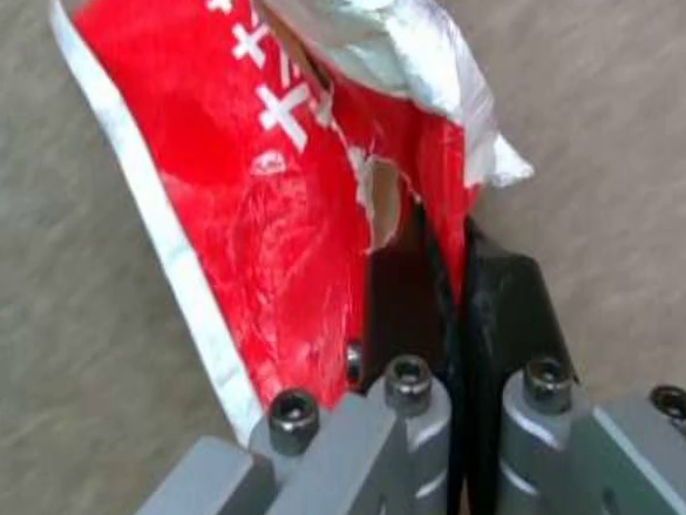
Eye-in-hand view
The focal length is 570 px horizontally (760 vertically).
The vector from the point at <142, 313> to the red-and-white snack packet at pixel <262, 169> has a length of forty-four millimetres.
Between the point at <100, 204> and the point at <501, 26>, the distance is one hundred thirty-eight millimetres.
The nearer to the camera, of the point at <61, 280> and the point at <538, 33>, is the point at <61, 280>.
The camera sees the red-and-white snack packet at pixel <262, 169> at a depth of one hundred sixty millimetres.
Seen from the camera, the point at <501, 26> lies at a depth of one hundred ninety-eight millimetres.
The camera's distance to the point at <514, 329> comes out to one hundred three millimetres.
Measured in 3D, the distance from the point at <61, 280> to the point at <120, 387> is twenty-nine millimetres.
The range from the camera to the point at <120, 387> is one hundred fifty-six millimetres.
